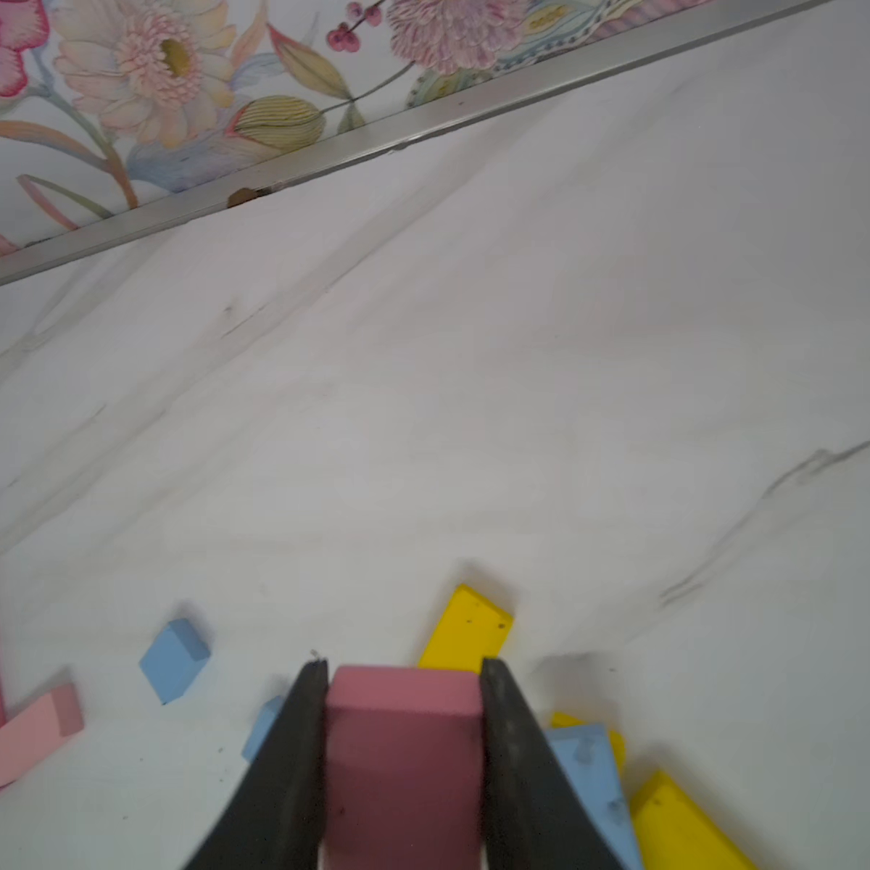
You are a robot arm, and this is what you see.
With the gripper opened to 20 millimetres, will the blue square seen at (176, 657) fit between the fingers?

Nope

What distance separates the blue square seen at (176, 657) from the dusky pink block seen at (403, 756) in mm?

259

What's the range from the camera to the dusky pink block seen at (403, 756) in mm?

77

